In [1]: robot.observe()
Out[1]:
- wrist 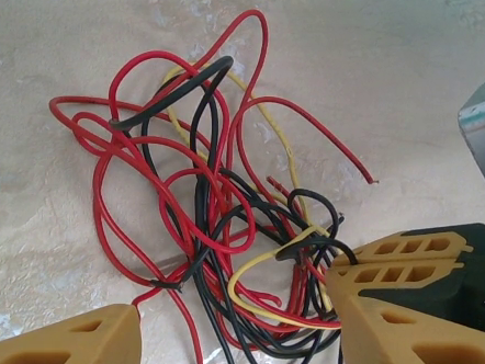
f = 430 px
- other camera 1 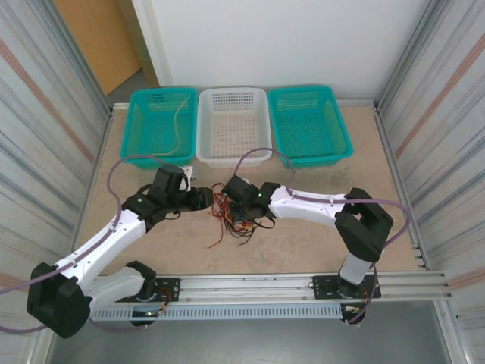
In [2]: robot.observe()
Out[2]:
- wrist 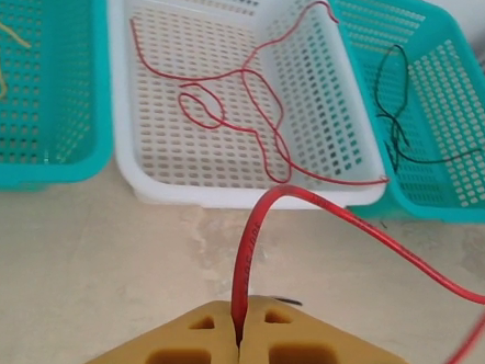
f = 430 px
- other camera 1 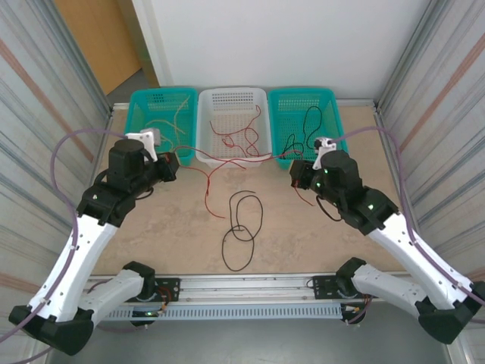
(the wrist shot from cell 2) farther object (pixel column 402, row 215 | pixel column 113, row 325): pixel column 402, row 215
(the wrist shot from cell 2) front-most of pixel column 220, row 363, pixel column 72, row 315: pixel column 220, row 363
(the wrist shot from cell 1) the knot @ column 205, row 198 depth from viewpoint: 9 inches
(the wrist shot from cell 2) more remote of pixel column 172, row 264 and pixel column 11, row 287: pixel column 172, row 264
